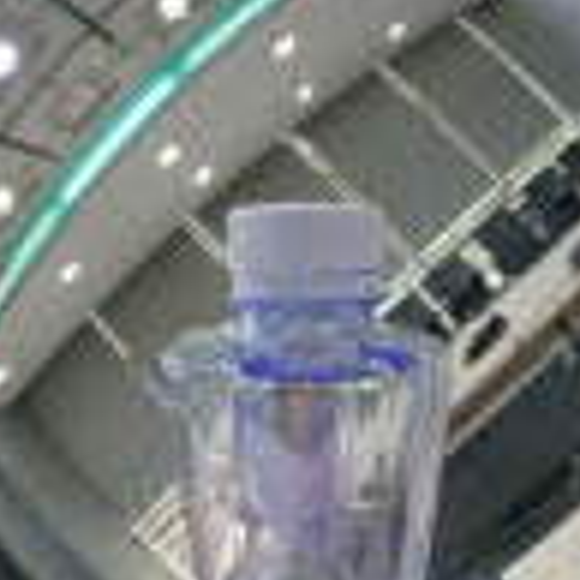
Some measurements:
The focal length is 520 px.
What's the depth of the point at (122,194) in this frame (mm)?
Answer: 3832 mm
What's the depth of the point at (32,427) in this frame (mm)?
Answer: 5023 mm
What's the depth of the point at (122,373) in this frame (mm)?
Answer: 5204 mm
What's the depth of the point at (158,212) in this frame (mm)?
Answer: 4701 mm
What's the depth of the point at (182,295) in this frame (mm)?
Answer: 5310 mm
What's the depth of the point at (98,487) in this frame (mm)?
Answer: 5042 mm
